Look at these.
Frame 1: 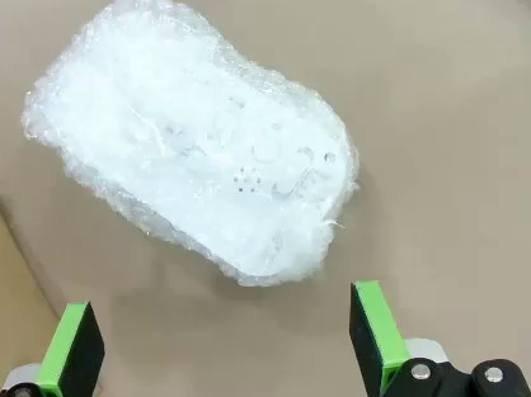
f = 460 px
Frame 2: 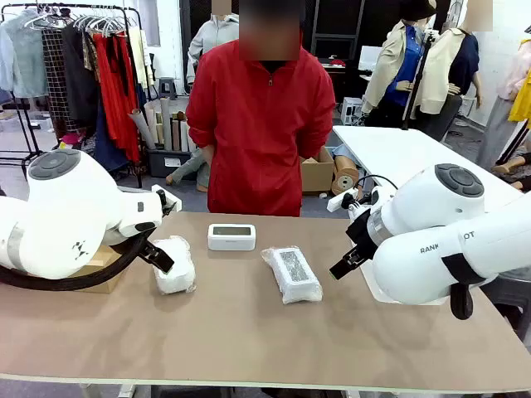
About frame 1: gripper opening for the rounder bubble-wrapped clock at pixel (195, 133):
8.9 centimetres
